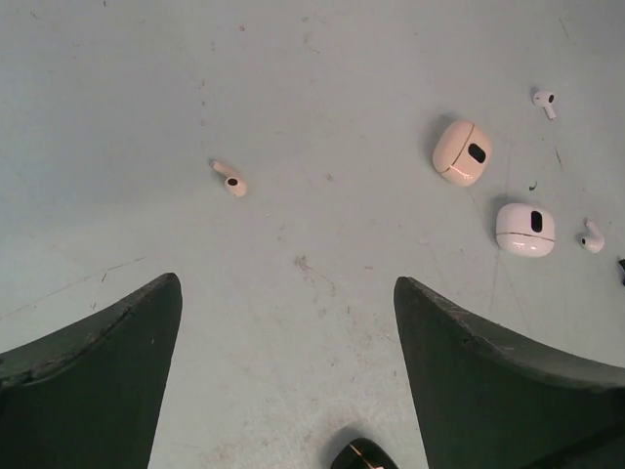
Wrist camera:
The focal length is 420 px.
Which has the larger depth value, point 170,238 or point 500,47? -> Point 500,47.
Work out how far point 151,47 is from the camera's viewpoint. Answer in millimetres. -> 300 mm.
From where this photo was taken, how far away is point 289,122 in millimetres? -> 328 mm.
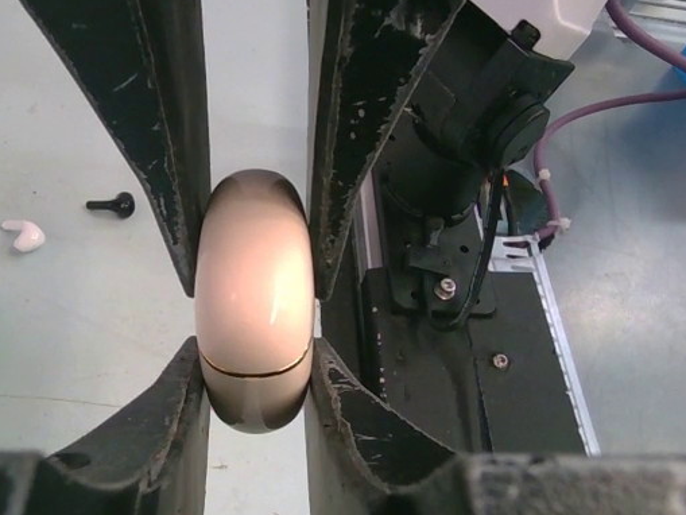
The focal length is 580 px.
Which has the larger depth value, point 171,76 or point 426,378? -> Point 426,378.
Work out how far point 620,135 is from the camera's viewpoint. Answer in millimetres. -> 541 mm.
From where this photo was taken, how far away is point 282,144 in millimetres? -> 439 mm.
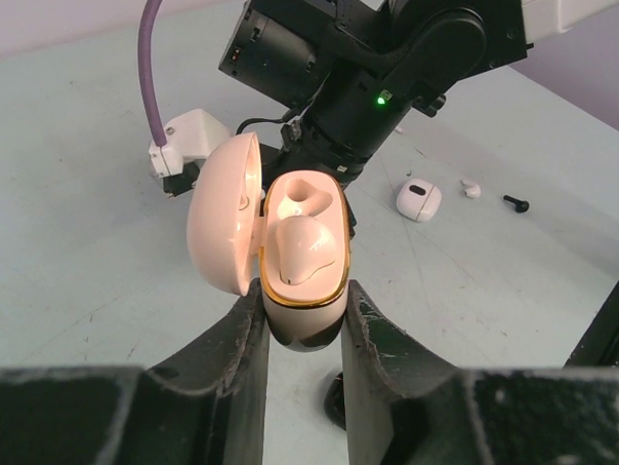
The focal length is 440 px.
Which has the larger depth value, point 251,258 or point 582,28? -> Point 582,28.
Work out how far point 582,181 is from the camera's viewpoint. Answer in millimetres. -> 578 mm.
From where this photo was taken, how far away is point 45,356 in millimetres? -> 342 mm.
